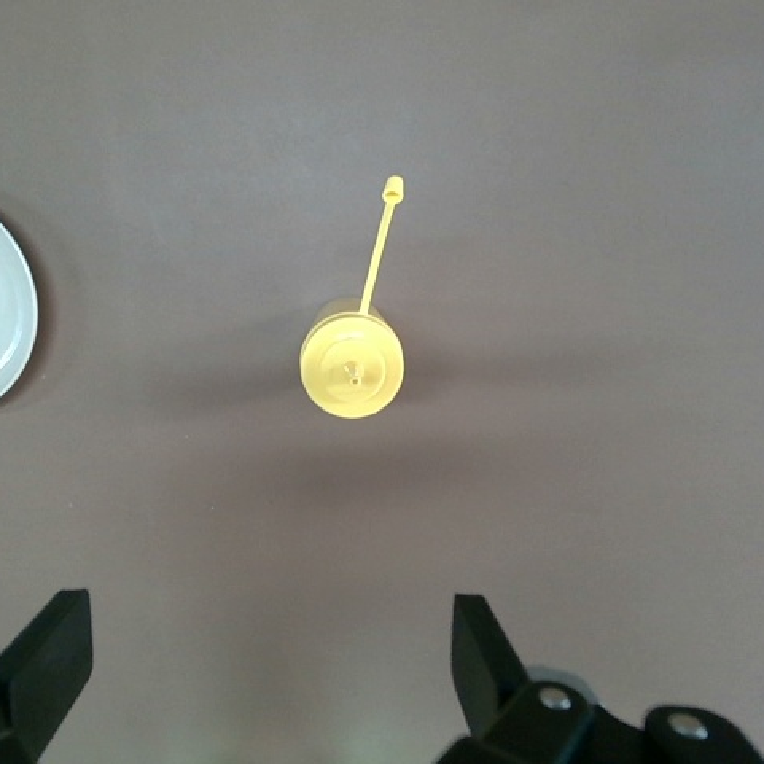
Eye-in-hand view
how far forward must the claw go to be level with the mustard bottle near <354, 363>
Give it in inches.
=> 7.9in
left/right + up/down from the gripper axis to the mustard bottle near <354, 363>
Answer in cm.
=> 3.4cm right, 4.9cm up
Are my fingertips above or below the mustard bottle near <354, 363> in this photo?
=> below
